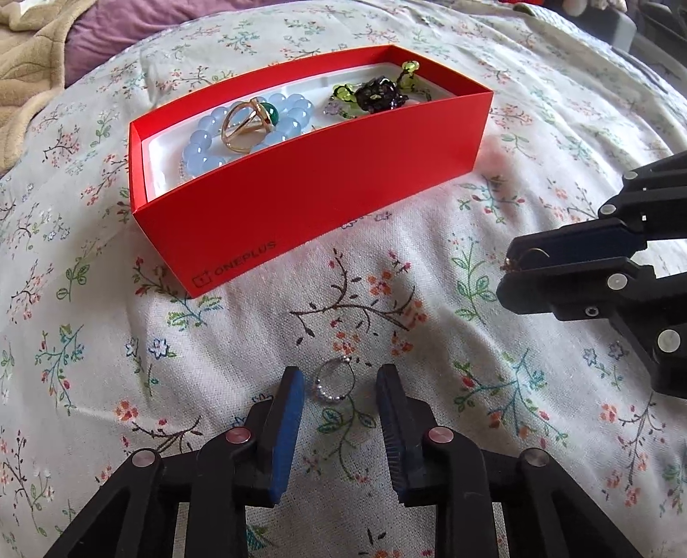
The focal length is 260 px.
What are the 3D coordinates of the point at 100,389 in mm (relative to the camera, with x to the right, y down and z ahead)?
(-111, 46, 106)

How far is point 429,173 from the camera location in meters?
0.157

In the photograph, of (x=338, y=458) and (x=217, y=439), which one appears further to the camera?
(x=338, y=458)

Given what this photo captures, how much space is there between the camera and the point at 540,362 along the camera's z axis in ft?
0.378

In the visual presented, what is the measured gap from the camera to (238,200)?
111 mm

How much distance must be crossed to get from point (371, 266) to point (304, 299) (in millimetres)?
33

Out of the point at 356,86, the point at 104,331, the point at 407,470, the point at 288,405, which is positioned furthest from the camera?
the point at 356,86

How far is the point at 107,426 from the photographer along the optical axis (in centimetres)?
9.9

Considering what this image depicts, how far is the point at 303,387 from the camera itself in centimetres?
11.0

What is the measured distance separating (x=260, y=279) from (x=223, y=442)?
0.081 metres

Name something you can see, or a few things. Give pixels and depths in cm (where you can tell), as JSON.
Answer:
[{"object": "small silver beaded ring", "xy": [332, 382]}, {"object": "red box", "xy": [321, 201], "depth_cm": 13.5}, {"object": "blue bead bracelet", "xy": [201, 148]}, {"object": "gold green-stone ring", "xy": [250, 122]}]

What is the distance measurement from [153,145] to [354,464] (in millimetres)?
182

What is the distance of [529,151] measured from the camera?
0.181 m

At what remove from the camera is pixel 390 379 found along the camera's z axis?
10.4 centimetres

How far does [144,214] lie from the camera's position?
3.61 inches

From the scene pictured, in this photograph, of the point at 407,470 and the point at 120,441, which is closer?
the point at 407,470

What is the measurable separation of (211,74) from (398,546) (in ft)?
1.239

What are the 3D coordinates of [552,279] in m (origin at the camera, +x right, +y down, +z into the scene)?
(0.072, -0.003, 0.091)
